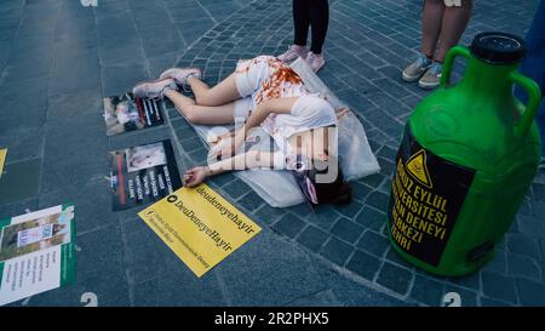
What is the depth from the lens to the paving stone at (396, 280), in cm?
205.9
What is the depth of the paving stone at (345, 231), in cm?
231.4
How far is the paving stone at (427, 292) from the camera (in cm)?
199.4
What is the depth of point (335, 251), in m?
2.21
